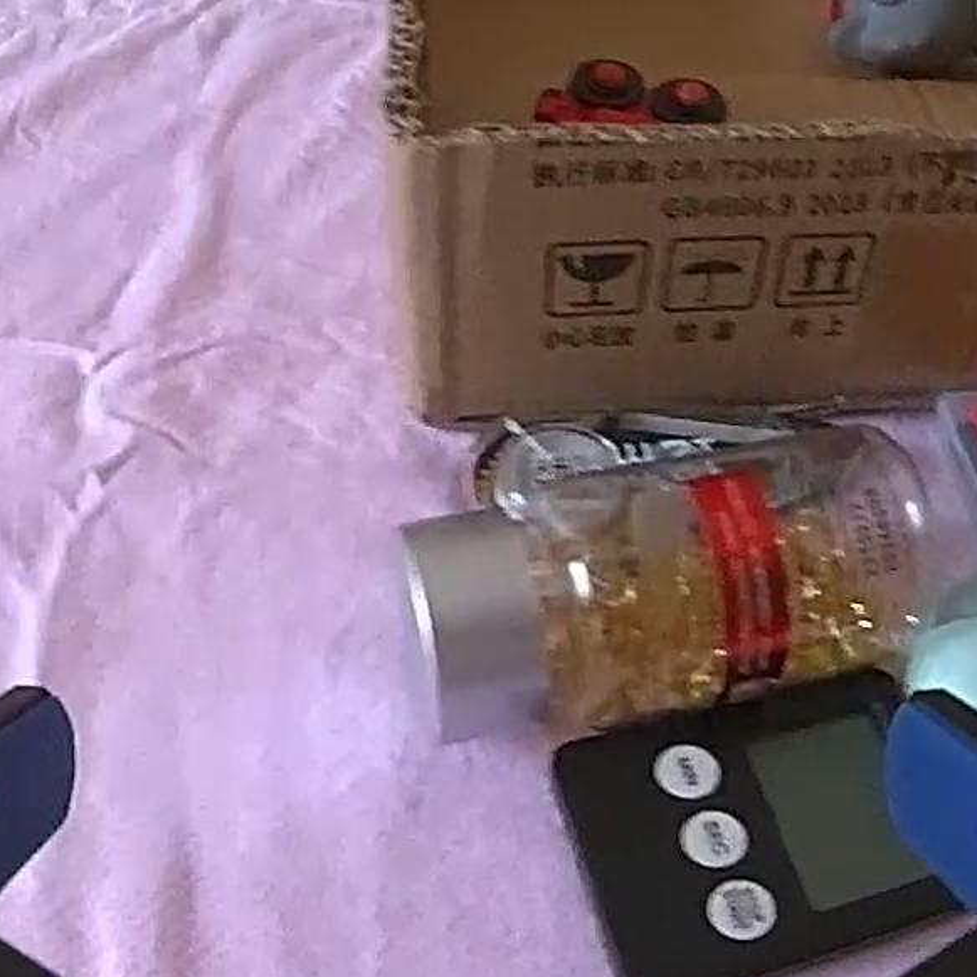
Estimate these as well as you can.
how wide the silver lid is? Answer: Best guess: 2.0 centimetres.
If you measured the silver lid with a tape, what would you get along its longest side? Answer: I'd put the silver lid at 3.8 centimetres.
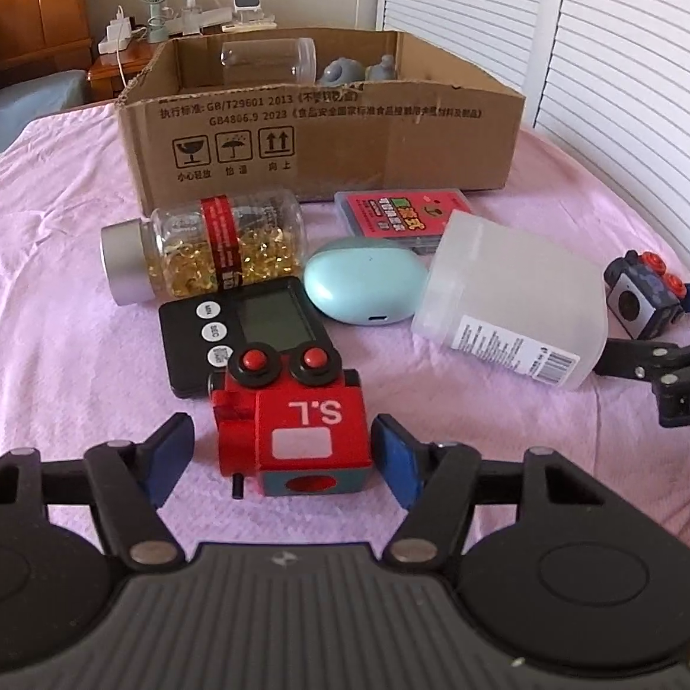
how wide the red toy train block at (x=290, y=415) is? Answer: Best guess: 4.9 centimetres.
